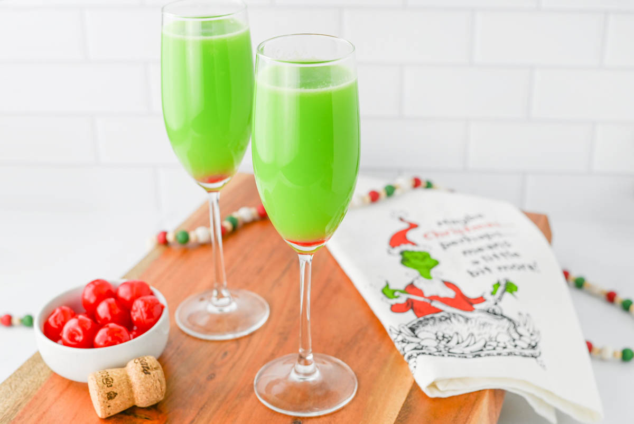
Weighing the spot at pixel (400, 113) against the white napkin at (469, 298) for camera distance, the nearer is the white napkin at (469, 298).
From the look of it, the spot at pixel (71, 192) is 109.1 centimetres from the camera.
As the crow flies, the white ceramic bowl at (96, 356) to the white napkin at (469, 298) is 25.6 centimetres.
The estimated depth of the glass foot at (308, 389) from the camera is 67.2 centimetres.
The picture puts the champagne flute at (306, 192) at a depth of 61.5 centimetres.
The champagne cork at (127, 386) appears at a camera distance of 64.8 centimetres.
